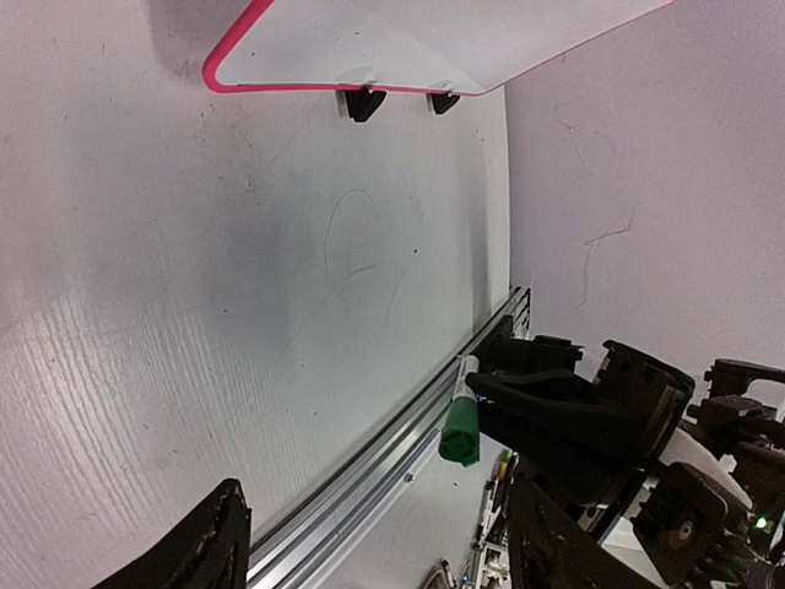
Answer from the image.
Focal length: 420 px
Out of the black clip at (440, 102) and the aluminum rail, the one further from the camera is the black clip.
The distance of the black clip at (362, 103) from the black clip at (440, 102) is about 0.156 metres.
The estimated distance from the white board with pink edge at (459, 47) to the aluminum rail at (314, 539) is 0.422 metres.
